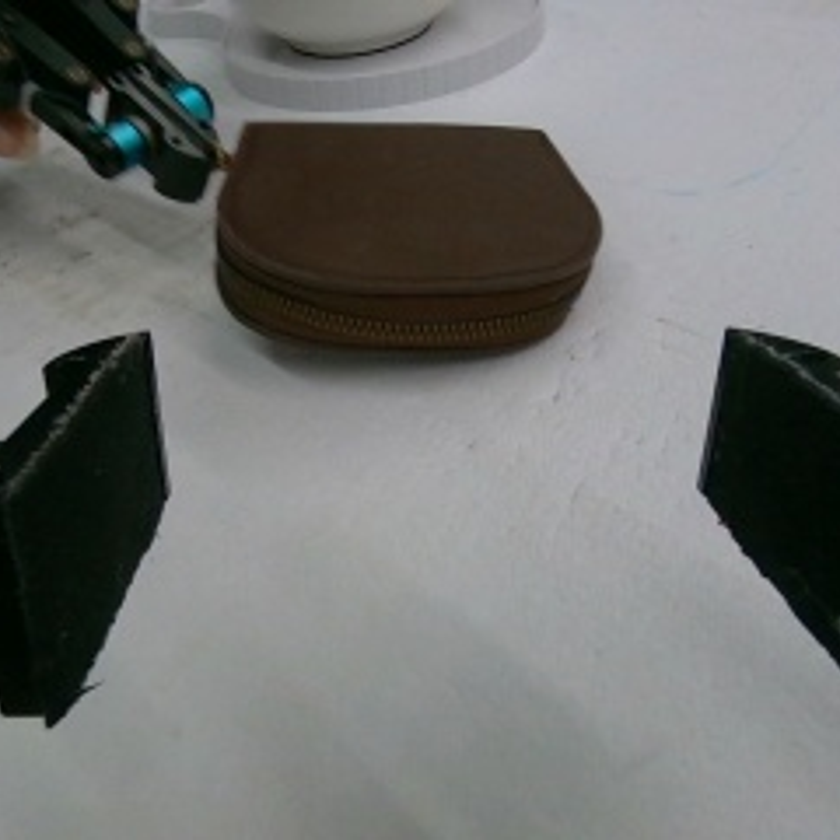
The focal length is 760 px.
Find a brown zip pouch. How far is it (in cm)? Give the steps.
Pixel: (407, 236)
Edge pixels: (218, 232), (596, 241)
Size in the image = sqrt((596 - 218)^2 + (241 - 232)^2) = 378 px
Actual size ≈ 10.4 cm
Distance from the camera = focal length * actual size / size in the image = 760 * 10.4 / 378 = 20.9 cm
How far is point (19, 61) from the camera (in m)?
0.233
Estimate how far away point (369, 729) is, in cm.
14.4
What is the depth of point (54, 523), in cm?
7.9
